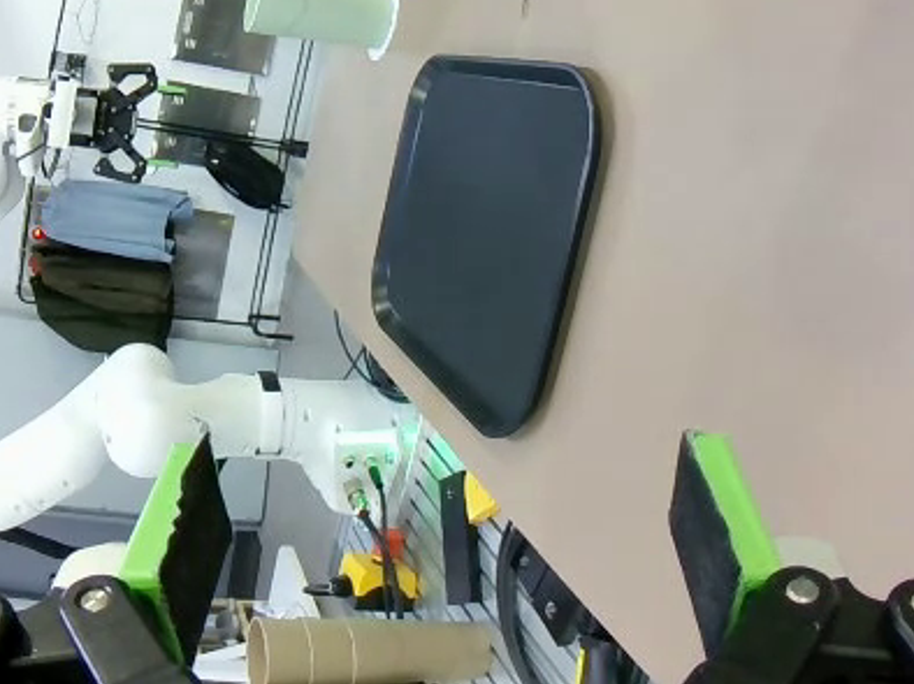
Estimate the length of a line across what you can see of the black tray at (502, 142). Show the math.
Physical span ~ 26.6 cm
Edges: (447, 396), (518, 60)
Span in the image = sqrt((518 - 447)**2 + (396 - 60)**2) = 343 px
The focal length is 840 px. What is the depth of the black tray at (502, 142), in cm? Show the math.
Depth = focal length * physical span / span in the image = 840 * 26.6 / 343 = 65.1 cm
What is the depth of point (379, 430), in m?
1.066
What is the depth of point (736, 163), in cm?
40.7
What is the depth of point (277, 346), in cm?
460.6
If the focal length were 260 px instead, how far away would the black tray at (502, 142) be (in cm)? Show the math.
Depth = focal length * physical span / span in the image = 260 * 26.6 / 343 = 20.2 cm
